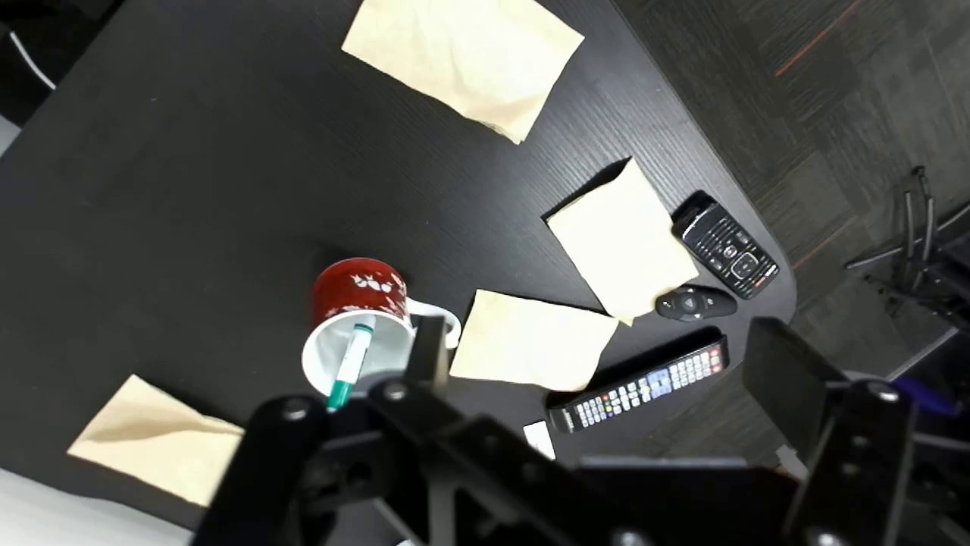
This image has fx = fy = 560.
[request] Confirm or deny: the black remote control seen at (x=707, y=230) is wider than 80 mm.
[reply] No.
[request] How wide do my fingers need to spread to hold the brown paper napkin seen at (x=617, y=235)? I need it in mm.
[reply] About 108 mm.
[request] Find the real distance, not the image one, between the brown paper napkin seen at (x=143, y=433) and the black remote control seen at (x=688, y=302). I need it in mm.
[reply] About 581 mm.
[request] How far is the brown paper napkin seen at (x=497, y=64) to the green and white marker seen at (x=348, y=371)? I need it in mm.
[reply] About 283 mm.
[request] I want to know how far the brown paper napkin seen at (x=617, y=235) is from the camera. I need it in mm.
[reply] About 568 mm.
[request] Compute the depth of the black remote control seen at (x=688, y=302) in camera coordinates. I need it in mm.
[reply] About 616 mm.
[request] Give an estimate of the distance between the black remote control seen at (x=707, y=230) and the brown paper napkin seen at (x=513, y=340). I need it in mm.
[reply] About 232 mm.
